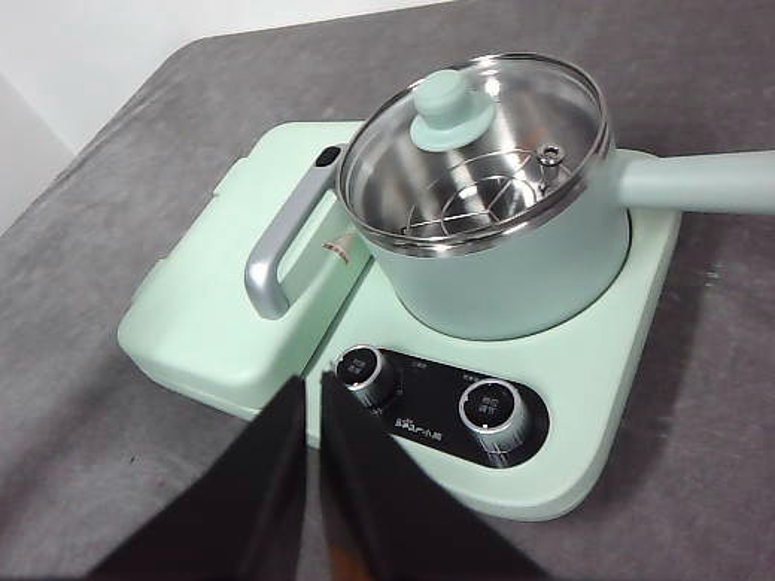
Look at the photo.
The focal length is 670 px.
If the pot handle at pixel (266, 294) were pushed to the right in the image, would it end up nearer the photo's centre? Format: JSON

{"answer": "yes"}

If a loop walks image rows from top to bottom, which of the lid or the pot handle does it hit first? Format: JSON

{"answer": "the lid"}

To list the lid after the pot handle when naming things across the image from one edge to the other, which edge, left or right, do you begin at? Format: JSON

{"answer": "left"}

